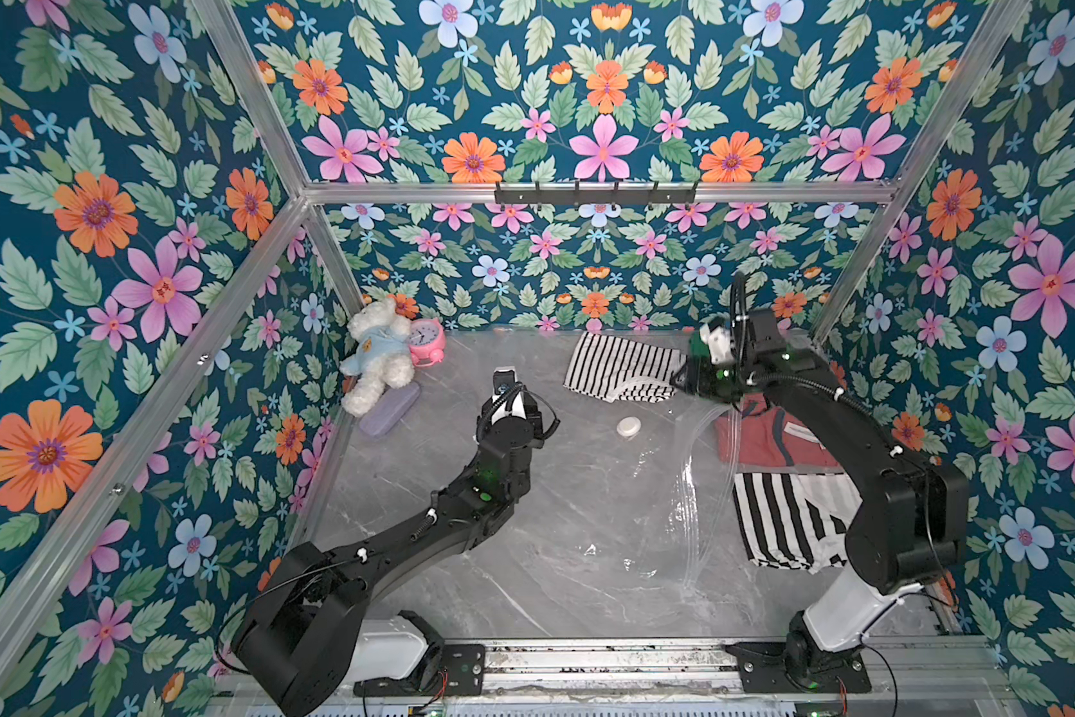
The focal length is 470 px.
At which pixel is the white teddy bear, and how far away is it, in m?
(382, 355), 1.078 m
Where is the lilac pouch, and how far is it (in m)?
(394, 400), 1.052 m
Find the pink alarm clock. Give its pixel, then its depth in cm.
(427, 335), 118.6 cm
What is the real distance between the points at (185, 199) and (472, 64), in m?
0.49
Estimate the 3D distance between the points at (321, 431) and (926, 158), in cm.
134.9
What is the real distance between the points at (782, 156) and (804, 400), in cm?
56.5
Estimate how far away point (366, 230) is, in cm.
103.3
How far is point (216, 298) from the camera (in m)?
0.74
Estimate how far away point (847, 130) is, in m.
0.87
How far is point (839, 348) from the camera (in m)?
1.19
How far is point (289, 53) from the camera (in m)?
0.77
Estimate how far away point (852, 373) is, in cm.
113.8
